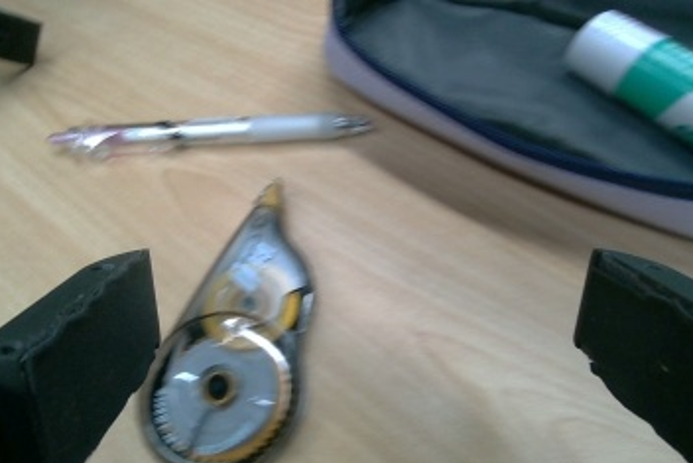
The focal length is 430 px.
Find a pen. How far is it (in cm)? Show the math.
Pixel: (99, 142)
Edge pixels: (54, 145), (370, 124)
Span in pixels = sqrt((370 - 54)^2 + (145 - 124)^2) = 317 px
Actual span: about 14.5 cm
Distance = focal length * actual span / span in pixels = 430 * 14.5 / 317 = 19.7 cm
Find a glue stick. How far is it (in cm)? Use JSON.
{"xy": [686, 91], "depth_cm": 15.7}
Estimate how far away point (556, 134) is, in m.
0.164
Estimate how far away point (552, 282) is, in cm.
14.8
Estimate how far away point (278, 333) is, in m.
0.132
